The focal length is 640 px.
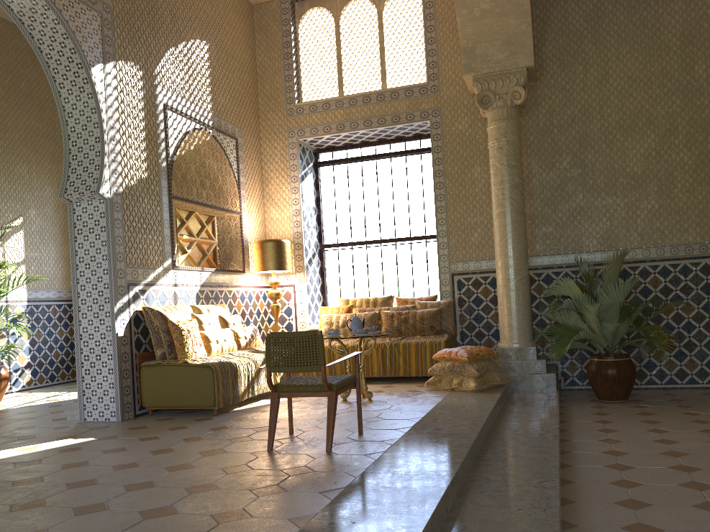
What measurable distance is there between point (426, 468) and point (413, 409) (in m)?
3.02

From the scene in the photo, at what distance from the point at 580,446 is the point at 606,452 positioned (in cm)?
37

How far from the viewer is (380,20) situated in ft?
43.7

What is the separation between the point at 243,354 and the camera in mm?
10045

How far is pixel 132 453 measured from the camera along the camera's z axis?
21.7 feet

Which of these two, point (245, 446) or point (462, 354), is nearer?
point (245, 446)

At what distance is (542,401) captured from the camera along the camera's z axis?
31.4ft

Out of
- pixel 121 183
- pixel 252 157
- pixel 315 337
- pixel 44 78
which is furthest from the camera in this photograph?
pixel 44 78

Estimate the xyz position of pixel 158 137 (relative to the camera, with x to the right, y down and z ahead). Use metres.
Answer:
(-3.10, -2.02, 10.19)

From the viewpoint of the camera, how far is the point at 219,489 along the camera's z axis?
5.09m

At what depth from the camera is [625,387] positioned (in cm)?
997

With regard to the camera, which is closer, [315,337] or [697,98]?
[315,337]

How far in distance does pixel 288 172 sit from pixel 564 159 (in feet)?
18.1

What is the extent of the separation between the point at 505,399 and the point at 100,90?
751 cm

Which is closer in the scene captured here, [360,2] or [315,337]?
[315,337]

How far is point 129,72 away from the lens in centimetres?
964

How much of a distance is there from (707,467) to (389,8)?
10543mm

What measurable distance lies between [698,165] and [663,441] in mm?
5884

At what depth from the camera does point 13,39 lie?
1412cm

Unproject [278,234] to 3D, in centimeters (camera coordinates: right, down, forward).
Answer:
(-162, -67, 1355)

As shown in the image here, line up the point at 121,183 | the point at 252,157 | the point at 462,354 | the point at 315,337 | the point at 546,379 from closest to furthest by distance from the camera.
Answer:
1. the point at 315,337
2. the point at 121,183
3. the point at 462,354
4. the point at 546,379
5. the point at 252,157

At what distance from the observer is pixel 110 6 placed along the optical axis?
30.6ft

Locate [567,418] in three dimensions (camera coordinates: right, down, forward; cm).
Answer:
(307, 220, 910)
